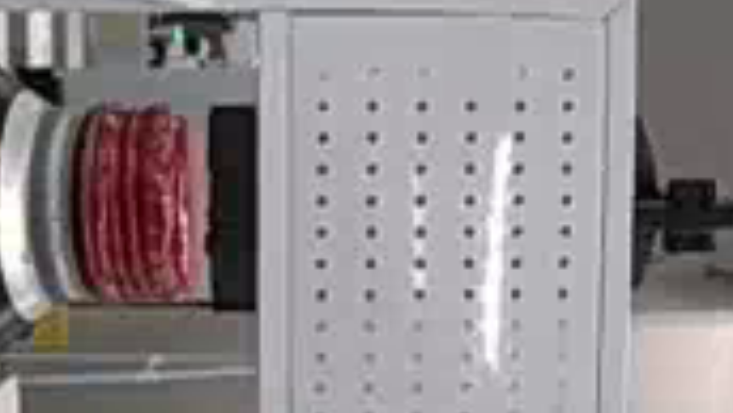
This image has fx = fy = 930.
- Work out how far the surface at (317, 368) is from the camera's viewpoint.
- 47.3 cm or so.
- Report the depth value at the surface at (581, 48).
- That's 48.3 cm.
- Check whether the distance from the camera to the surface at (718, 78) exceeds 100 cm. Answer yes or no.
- Yes
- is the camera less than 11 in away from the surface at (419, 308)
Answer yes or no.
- No
